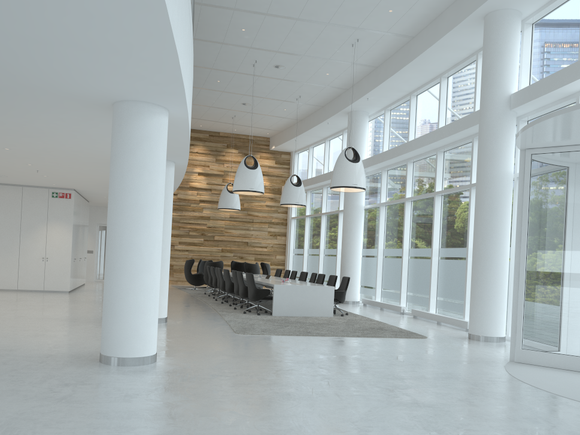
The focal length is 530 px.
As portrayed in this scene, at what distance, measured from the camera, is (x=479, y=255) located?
9900 millimetres

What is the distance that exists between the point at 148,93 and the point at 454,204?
28.7 feet

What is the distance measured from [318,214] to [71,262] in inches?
373

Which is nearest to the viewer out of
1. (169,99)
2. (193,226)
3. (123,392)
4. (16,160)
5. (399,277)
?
(123,392)

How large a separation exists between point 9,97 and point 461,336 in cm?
856

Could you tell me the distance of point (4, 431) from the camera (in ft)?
12.2

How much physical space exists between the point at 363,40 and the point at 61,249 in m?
10.3

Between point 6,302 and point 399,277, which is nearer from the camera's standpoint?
point 6,302

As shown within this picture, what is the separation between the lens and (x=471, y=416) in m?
4.73

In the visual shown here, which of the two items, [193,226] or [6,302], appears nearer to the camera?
[6,302]

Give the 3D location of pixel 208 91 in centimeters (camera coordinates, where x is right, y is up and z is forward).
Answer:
(-267, 412, 1776)

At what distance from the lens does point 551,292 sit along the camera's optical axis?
7.48 m

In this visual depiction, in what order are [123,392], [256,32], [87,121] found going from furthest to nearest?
[256,32] → [87,121] → [123,392]

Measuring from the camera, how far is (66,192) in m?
15.8

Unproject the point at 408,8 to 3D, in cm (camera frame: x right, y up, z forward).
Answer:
(248, 435, 1148)

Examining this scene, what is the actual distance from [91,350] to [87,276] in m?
15.7

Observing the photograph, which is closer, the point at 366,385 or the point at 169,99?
the point at 366,385

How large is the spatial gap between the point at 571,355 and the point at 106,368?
613 cm

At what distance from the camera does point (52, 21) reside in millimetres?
4253

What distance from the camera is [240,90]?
1752 cm

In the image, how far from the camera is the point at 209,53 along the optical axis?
14501 mm

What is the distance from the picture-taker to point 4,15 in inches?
165

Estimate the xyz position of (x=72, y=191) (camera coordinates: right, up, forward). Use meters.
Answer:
(-6.45, 0.76, 15.83)
